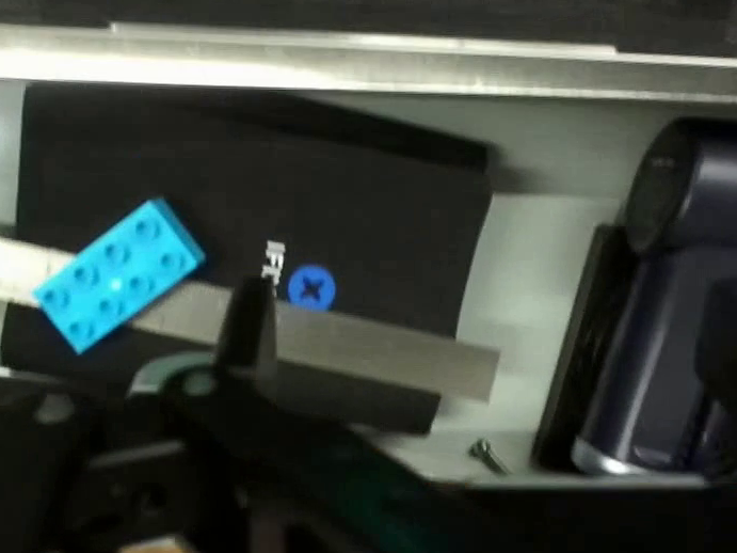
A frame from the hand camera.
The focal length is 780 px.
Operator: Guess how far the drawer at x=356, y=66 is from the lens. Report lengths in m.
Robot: 0.310
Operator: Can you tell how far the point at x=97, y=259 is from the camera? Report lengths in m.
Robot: 0.345
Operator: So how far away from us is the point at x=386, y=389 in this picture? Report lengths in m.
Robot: 0.360
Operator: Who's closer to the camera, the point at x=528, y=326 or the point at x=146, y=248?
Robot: point at x=146, y=248
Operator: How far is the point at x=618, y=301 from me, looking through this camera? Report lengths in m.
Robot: 0.382
